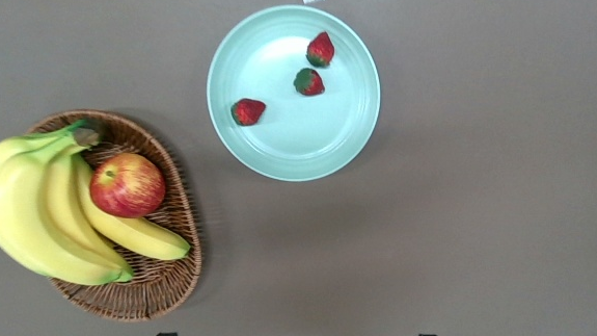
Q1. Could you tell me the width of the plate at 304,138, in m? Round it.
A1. 0.20 metres

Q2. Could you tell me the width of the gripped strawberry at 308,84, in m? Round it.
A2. 0.03 metres

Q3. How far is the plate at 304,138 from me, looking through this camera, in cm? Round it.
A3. 50 centimetres

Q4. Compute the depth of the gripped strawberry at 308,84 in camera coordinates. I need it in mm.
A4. 459 millimetres

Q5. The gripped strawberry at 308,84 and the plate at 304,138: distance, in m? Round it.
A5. 0.07 metres

